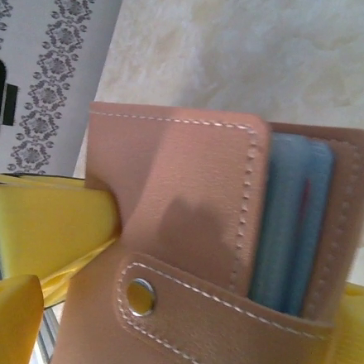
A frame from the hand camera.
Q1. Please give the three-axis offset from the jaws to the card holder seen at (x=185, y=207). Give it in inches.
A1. Right 0.1in, up 1.2in and back 0.1in.

